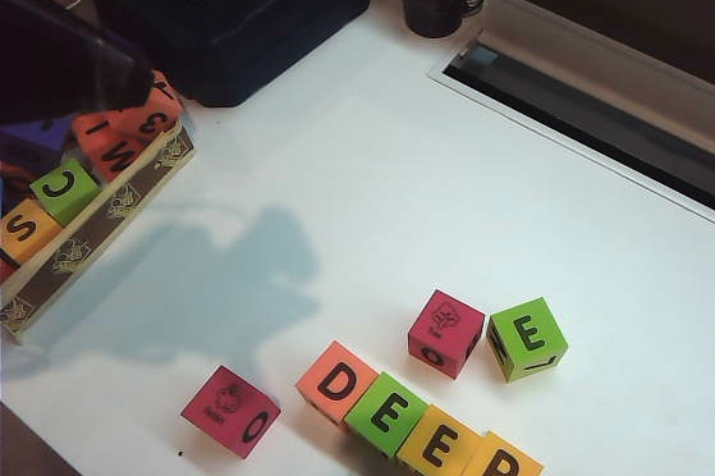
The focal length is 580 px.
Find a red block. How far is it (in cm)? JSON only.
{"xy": [444, 334], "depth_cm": 50.0}
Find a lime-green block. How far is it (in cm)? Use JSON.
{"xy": [388, 411], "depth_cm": 47.2}
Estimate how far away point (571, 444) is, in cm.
50.8
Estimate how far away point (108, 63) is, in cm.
15.0
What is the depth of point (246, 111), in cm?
67.8
